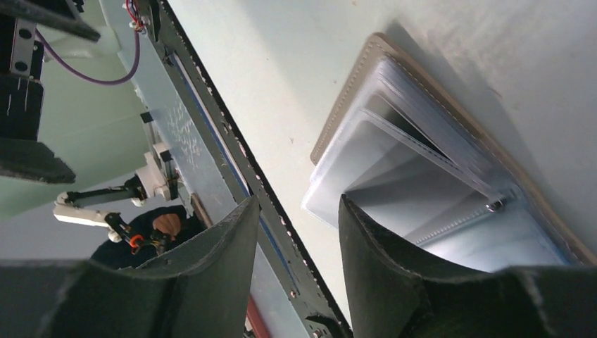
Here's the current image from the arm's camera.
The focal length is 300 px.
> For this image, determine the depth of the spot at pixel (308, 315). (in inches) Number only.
14
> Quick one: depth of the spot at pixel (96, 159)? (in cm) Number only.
171
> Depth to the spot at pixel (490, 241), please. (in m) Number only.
0.11
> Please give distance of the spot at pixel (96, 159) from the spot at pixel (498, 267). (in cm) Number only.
203
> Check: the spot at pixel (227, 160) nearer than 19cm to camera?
nope
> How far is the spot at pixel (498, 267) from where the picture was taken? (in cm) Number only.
11
